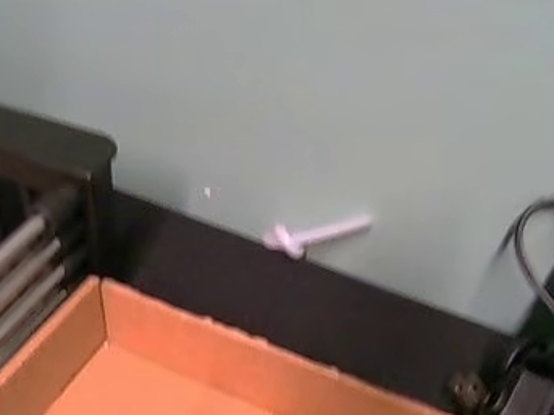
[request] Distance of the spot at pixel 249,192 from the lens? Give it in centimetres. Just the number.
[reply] 36.9
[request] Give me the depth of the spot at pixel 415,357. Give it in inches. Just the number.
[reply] 12.2
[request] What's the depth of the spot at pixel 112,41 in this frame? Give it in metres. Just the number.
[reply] 0.355
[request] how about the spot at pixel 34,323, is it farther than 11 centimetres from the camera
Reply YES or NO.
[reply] YES
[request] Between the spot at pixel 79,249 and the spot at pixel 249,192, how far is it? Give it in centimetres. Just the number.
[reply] 11.7
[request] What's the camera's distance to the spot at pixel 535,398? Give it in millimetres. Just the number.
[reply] 242
